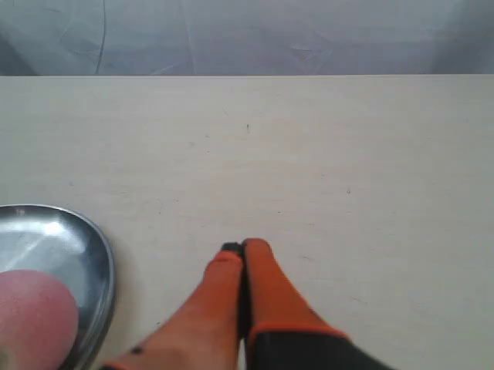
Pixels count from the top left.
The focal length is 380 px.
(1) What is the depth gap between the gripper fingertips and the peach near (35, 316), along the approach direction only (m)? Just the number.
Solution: 0.099
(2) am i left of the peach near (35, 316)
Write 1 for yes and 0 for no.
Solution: 0
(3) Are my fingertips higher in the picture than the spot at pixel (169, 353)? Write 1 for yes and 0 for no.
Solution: 1
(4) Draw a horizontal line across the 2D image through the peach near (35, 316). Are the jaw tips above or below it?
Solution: above
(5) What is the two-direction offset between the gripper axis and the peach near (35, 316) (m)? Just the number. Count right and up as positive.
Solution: [-0.135, -0.104]
